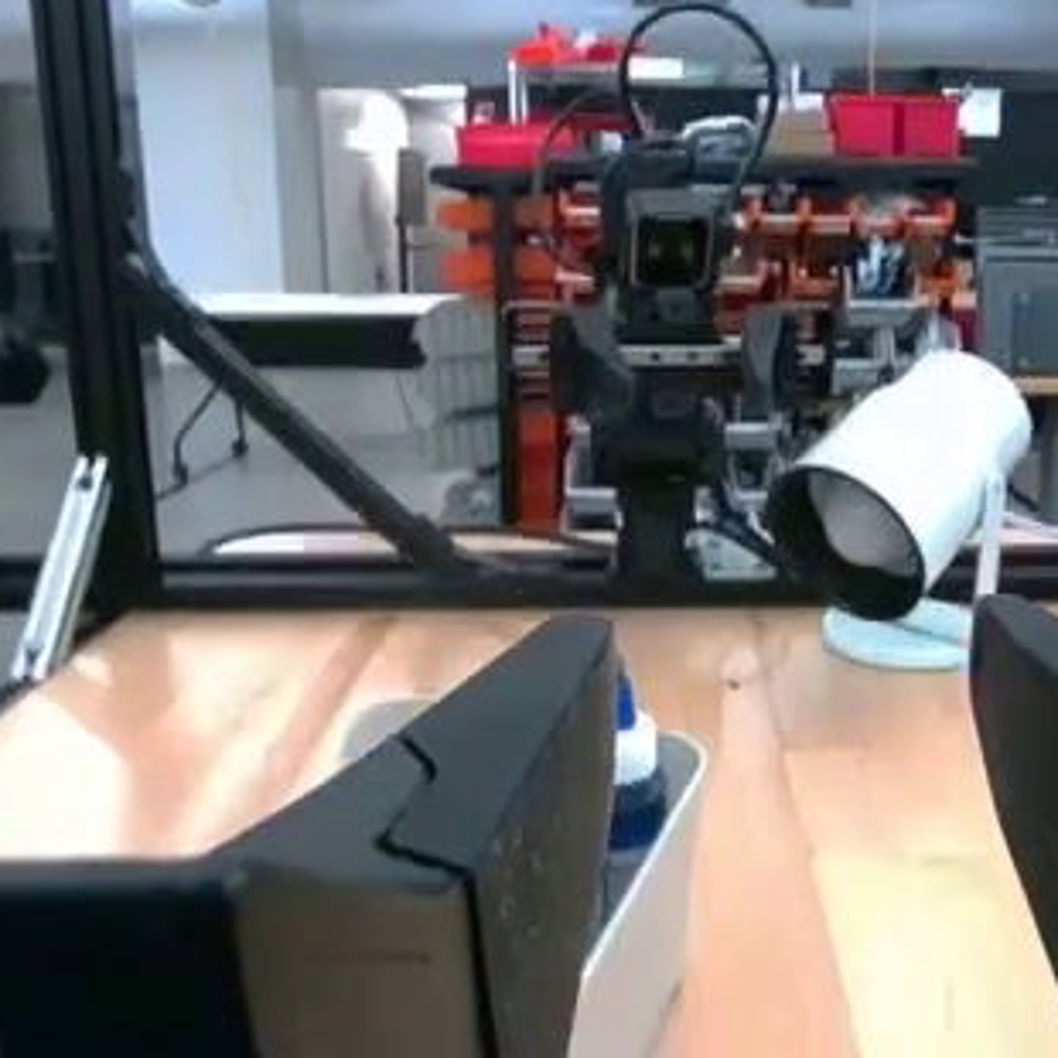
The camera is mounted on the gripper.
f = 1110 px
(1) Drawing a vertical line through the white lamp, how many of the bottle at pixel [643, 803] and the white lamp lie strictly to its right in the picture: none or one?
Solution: none
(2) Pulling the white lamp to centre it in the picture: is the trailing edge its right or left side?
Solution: right
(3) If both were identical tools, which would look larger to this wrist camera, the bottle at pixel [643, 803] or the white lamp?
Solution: the bottle
